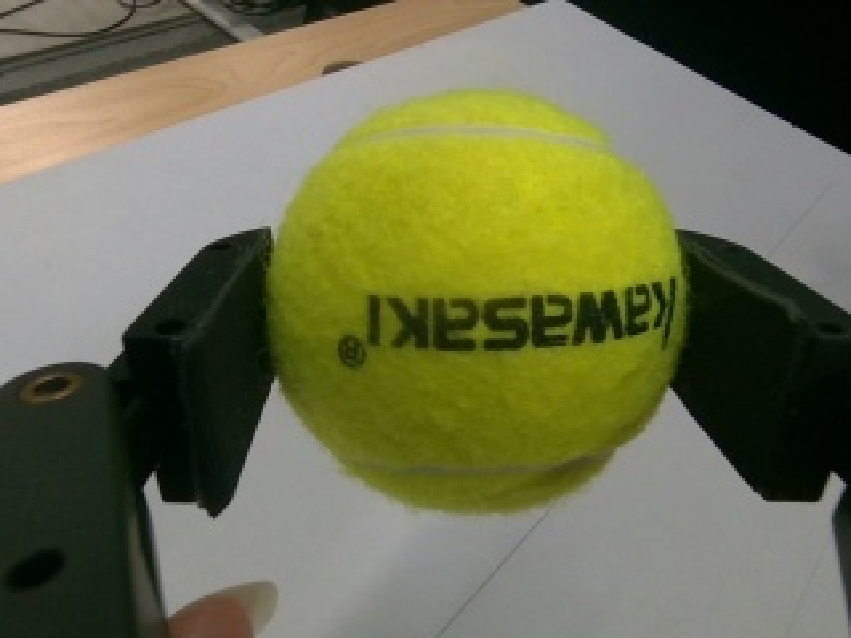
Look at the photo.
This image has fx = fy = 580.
- Please work out how wide the tennis ball is. Reply in plain English.
- 5.3 centimetres, roughly.
- At what distance from the camera does the tennis ball appear? Reply in plain English.
- I'd say 6.2 centimetres.
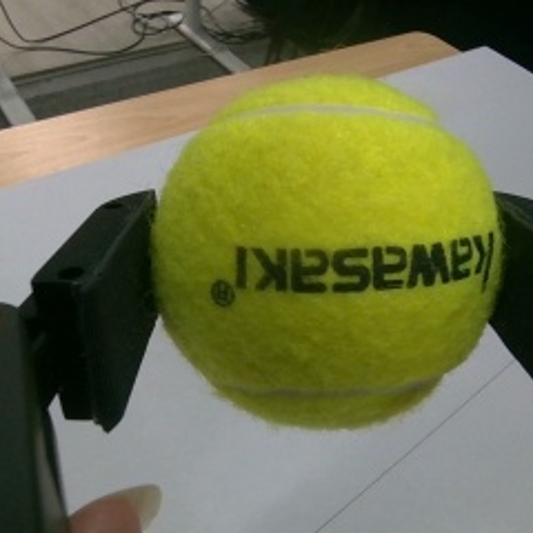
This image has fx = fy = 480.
- Please work out how wide the fuzzy yellow-green tennis ball located at (325, 236) is. Reply in plain English.
- 5.3 centimetres, roughly.
- At what distance from the camera does the fuzzy yellow-green tennis ball located at (325, 236) appear? Reply in plain English.
- I'd say 6.2 centimetres.
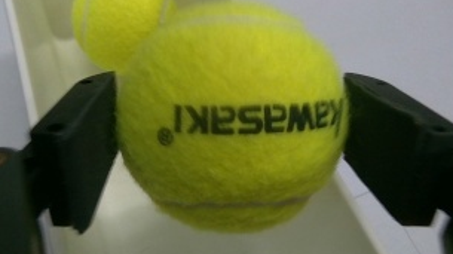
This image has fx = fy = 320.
- At what distance from the camera does the fuzzy yellow-green tennis ball located at (232, 119) appear? Reply in plain English.
- I'd say 6.3 centimetres.
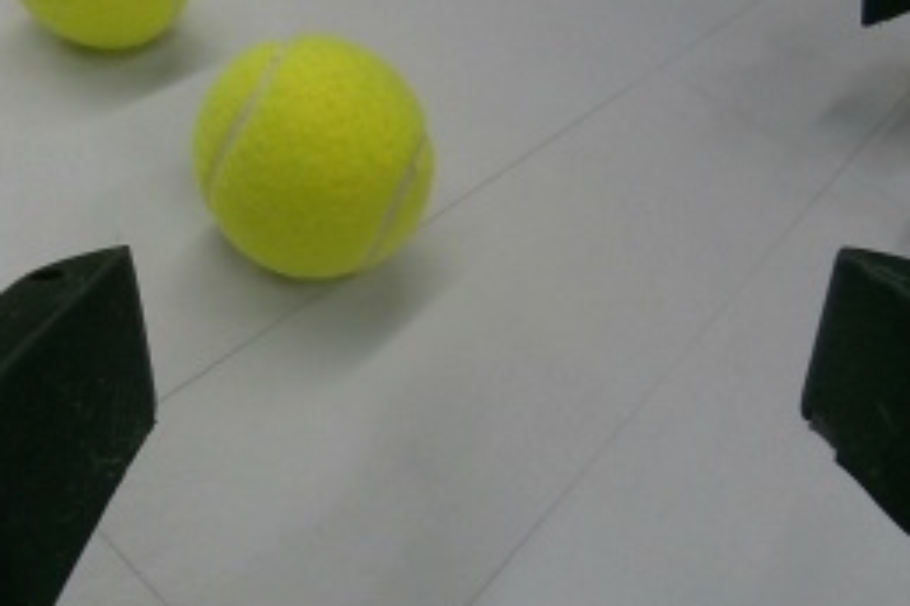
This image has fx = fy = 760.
- At what distance from the camera does the fuzzy yellow-green tennis ball located at (313, 155) appear? Reply in plain English.
- I'd say 18.6 centimetres.
